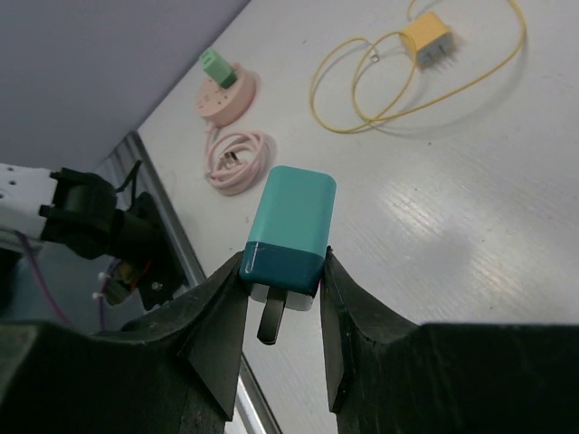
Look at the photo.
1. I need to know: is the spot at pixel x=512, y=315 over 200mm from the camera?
yes
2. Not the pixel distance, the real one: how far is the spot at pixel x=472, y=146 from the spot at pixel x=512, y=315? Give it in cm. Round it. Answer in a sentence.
The vector from the spot at pixel x=472, y=146 to the spot at pixel x=512, y=315 has a length of 15cm.
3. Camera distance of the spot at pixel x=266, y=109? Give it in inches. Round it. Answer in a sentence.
The camera sees the spot at pixel x=266, y=109 at a depth of 20in.
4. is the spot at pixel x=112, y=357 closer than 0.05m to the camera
yes
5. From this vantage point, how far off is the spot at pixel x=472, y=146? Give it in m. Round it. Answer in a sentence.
The camera sees the spot at pixel x=472, y=146 at a depth of 0.32m.
